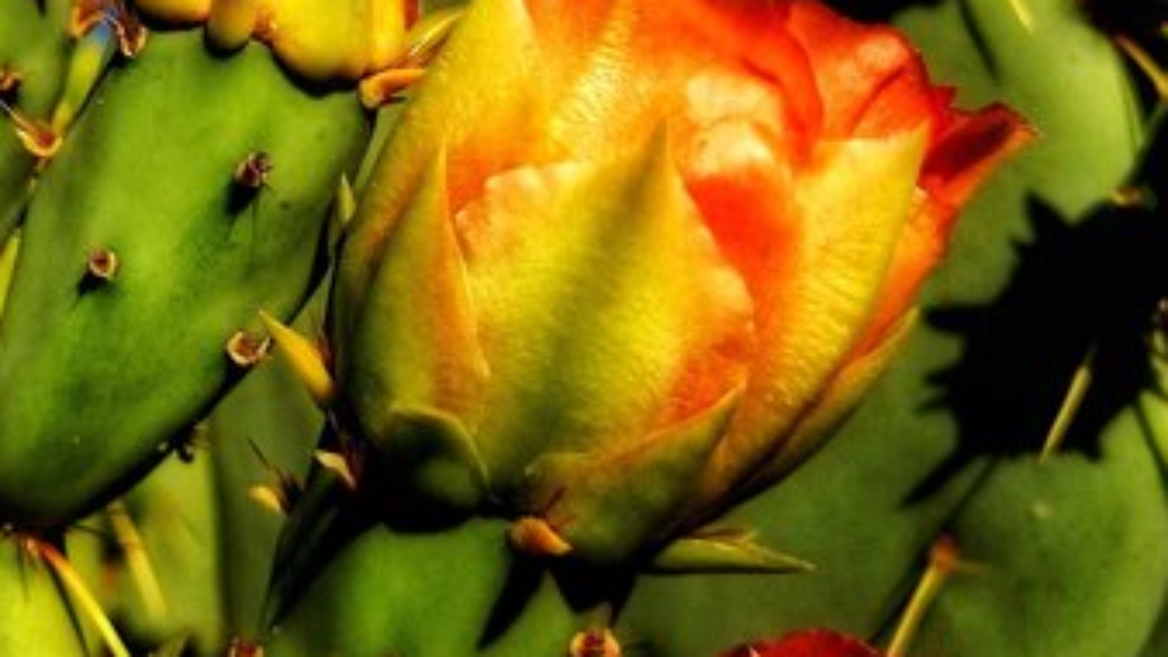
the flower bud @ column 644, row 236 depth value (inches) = 12.2
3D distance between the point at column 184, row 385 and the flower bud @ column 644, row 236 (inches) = 2.3
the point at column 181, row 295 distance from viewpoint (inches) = 13.5
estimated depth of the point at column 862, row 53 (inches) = 12.7
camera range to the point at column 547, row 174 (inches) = 12.3
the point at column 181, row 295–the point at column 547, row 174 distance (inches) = 1.9
